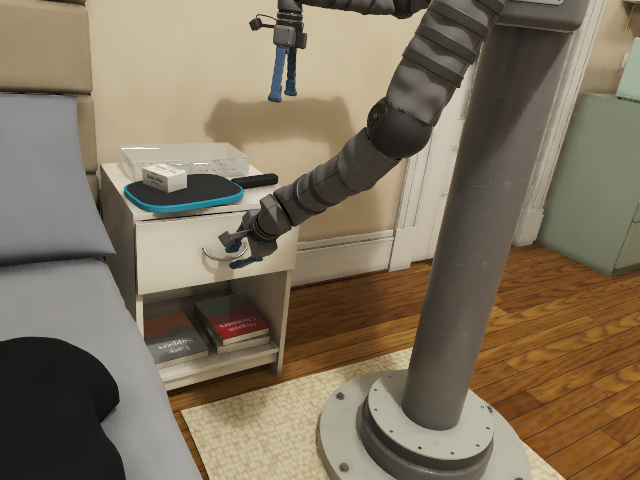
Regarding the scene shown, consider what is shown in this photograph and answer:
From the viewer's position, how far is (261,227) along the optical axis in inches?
40.67

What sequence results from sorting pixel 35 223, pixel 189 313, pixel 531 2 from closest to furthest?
pixel 531 2 < pixel 35 223 < pixel 189 313

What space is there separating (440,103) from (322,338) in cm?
116.6

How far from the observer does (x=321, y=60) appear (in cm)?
170.7

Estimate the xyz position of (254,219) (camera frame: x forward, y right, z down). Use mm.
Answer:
(1052, -137, -43)

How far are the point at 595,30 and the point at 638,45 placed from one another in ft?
0.655

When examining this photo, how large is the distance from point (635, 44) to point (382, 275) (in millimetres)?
1587

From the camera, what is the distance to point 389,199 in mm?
2133

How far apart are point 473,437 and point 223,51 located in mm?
1272

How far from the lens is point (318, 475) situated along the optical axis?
47.65 inches

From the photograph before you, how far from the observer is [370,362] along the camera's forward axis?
163.3 centimetres

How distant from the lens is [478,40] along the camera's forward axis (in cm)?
68.9

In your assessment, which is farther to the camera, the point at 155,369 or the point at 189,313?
the point at 189,313

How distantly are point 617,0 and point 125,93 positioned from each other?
229.9cm

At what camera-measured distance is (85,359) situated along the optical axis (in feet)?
2.146

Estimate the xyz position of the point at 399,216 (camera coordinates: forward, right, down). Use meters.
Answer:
(2.172, 0.342, -0.101)

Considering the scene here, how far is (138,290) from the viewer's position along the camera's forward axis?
1163mm

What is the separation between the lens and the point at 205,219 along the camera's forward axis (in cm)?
118.0

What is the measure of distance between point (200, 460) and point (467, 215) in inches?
33.44

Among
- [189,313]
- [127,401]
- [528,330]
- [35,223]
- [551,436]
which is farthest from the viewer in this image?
[528,330]

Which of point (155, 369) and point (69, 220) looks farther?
point (69, 220)

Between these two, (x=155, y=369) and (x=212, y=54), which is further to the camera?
(x=212, y=54)

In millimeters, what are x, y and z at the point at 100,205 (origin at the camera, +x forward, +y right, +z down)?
(1517, -660, -104)
